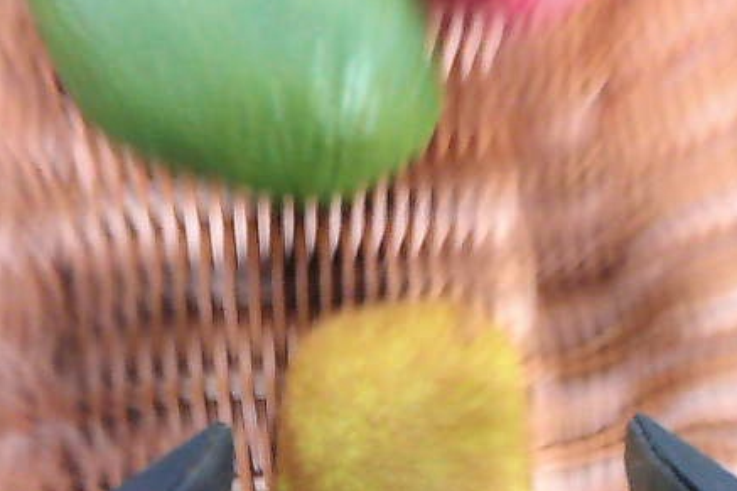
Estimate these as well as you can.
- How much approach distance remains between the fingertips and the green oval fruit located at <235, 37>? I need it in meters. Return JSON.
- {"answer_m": 0.038}
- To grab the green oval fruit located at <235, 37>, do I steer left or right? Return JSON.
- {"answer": "left"}
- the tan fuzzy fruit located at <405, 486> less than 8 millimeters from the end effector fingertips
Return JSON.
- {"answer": false}
